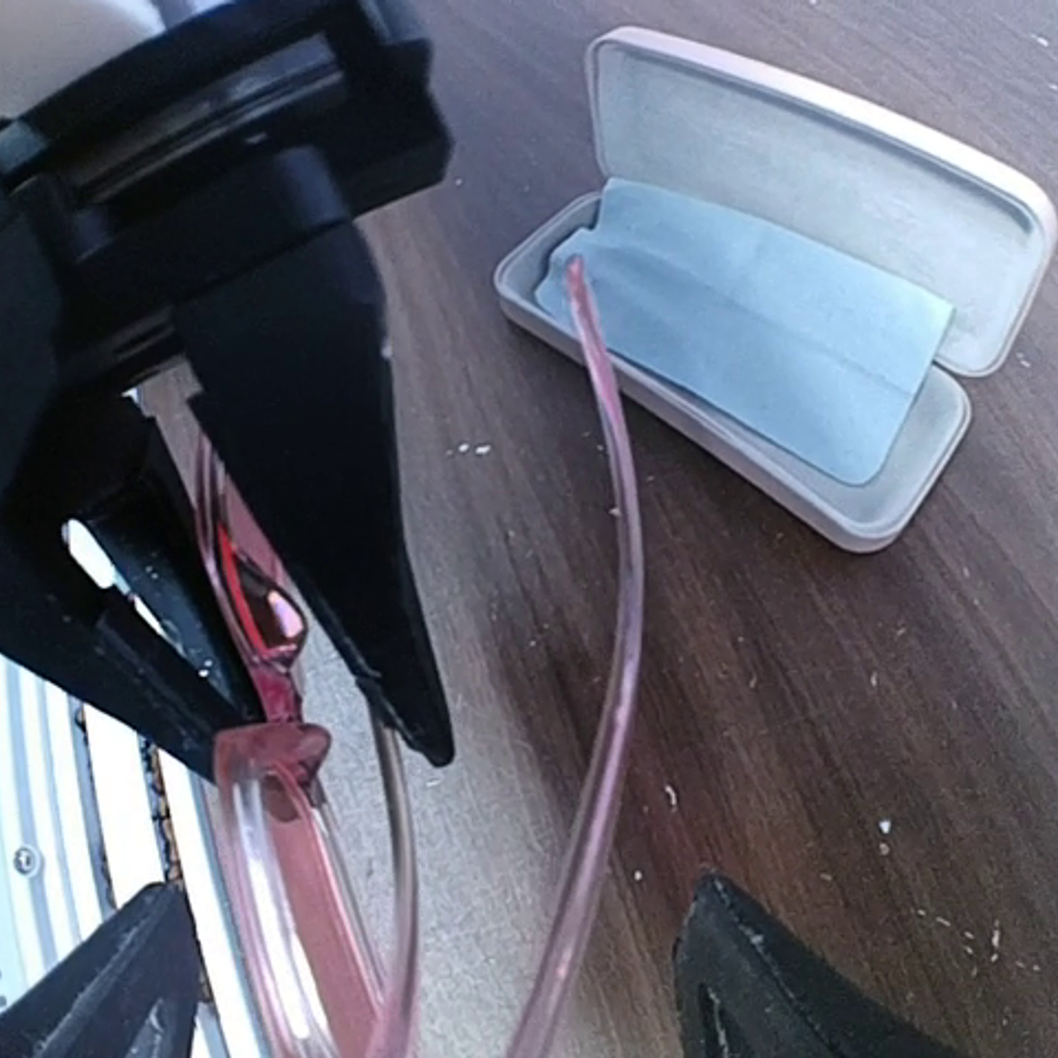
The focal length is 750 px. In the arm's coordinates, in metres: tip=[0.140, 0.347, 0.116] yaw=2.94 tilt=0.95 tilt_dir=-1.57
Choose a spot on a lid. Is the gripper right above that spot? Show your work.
Lid: pixel (717, 126)
Spot straight below the gripper: (542, 909)
Error right in the image ≈ 0.089 m
Error up in the image ≈ 0.217 m
Image right, in the arm's axes = (cos(yaw), sin(yaw)) = (cos(2.94), sin(2.94)) = (-0.980, 0.200)
Image up, in the arm's axes = (-sin(yaw), cos(yaw)) = (-0.200, -0.980)
Move = error right · image right + error up · image up = 0.089 · (-0.980, 0.200) + 0.217 · (-0.200, -0.980) = (-0.131, -0.195) m
New position = tip + move = (0.140, 0.347) + (-0.131, -0.195) = (0.009, 0.152) m
Distance to move = √((-0.131)² + (-0.195)²) = 0.235 m
Lined up (within 0.02 m)? 0.235 ≥ 0.02, so no
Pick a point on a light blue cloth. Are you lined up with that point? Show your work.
Light blue cloth: pixel (787, 331)
Spot straight below the gripper: (542, 909)
Error right in the image ≈ 0.099 m
Error up in the image ≈ 0.162 m
Image right, in the arm's axes = (cos(yaw), sin(yaw)) = (cos(2.94), sin(2.94)) = (-0.980, 0.200)
Image up, in the arm's axes = (-sin(yaw), cos(yaw)) = (-0.200, -0.980)
Move = error right · image right + error up · image up = 0.099 · (-0.980, 0.200) + 0.162 · (-0.200, -0.980) = (-0.129, -0.139) m
New position = tip + move = (0.140, 0.347) + (-0.129, -0.139) = (0.011, 0.208) m
Distance to move = √((-0.129)² + (-0.139)²) = 0.190 m
Lined up (within 0.02 m)? 0.190 ≥ 0.02, so no
